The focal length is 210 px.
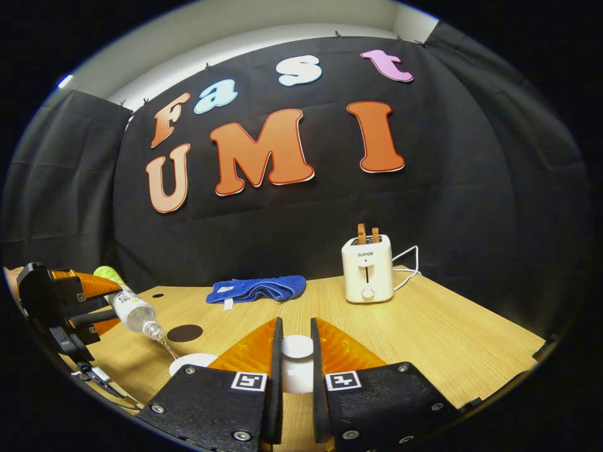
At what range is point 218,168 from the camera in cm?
68.6

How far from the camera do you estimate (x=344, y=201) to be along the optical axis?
24.36 inches

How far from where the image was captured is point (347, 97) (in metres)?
0.567

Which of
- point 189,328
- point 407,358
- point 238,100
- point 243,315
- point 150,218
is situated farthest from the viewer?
point 150,218

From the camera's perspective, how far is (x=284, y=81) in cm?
62.6

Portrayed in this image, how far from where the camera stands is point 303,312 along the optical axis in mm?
444

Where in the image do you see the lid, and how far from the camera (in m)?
[297, 346], 0.108 m

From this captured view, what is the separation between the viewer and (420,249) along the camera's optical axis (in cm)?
57.9

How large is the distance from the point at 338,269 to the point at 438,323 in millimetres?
427

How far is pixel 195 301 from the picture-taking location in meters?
0.575

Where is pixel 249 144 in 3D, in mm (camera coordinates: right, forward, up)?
(-185, 660, 337)

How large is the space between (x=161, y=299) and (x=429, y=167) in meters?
1.102

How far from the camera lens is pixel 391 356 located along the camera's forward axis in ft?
0.718

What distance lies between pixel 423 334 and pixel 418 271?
342mm

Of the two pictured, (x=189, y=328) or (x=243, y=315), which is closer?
(x=189, y=328)

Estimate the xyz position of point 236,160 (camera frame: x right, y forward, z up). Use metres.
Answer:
(-0.236, 0.675, 0.275)

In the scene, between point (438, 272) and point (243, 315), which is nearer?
point (243, 315)

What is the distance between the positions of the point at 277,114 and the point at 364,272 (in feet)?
2.160
